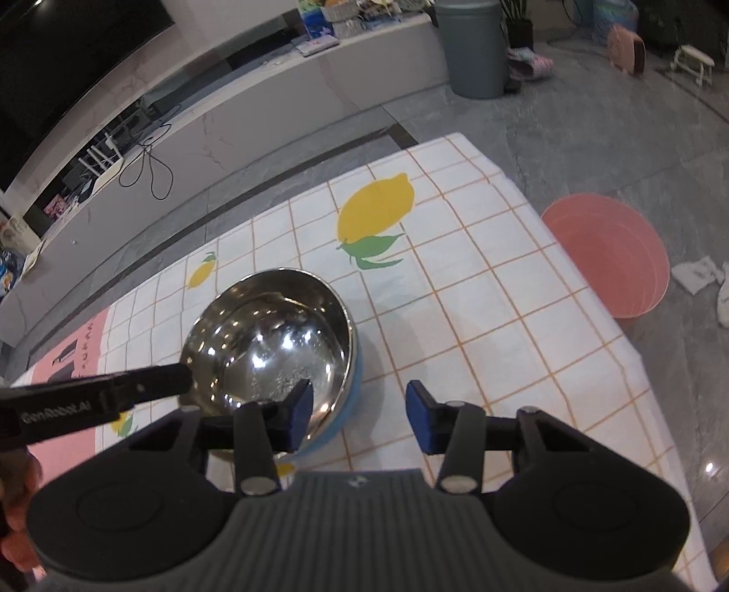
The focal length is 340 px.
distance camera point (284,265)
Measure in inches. 13.0 in.
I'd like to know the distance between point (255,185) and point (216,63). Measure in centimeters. 66.1 cm.
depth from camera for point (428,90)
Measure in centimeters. 120.1 cm.
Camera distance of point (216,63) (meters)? 1.117 m.
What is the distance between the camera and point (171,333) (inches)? 13.2 in.
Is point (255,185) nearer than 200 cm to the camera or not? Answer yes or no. Yes.
